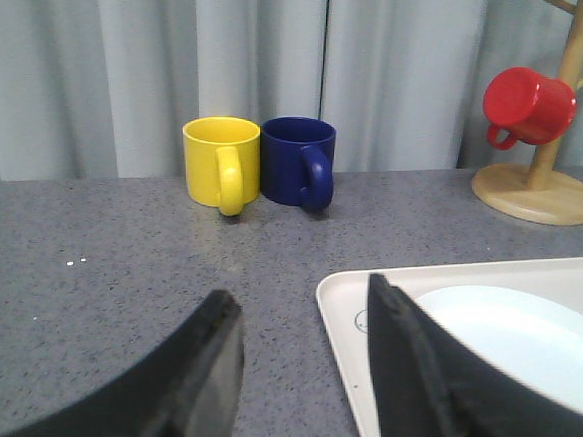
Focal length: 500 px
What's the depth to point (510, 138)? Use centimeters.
Around 56.2 centimeters.
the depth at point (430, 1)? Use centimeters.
Estimated at 58.7 centimeters.
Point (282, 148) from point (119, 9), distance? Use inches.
~9.0 inches
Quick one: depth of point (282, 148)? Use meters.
About 0.559 meters.
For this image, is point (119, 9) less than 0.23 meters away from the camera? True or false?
false
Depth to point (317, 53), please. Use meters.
It's roughly 0.597 meters from the lens.
